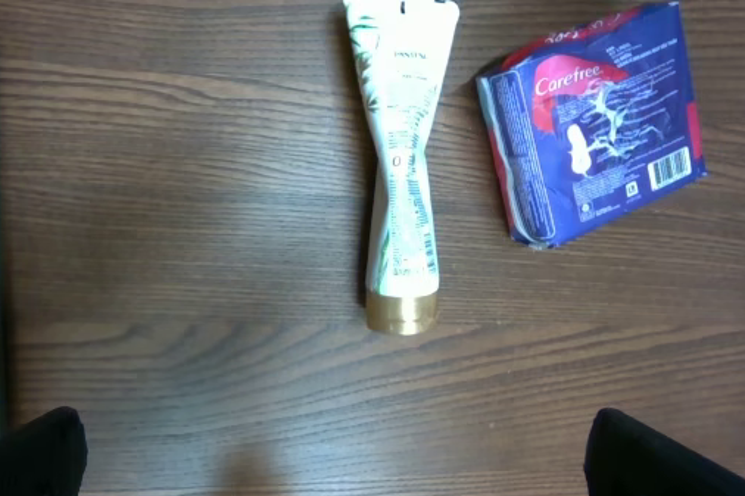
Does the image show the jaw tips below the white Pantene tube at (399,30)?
yes
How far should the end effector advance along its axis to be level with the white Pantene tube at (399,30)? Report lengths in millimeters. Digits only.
245
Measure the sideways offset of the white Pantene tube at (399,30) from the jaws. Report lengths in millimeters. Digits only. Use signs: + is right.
43
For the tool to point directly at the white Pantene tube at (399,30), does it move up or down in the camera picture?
up
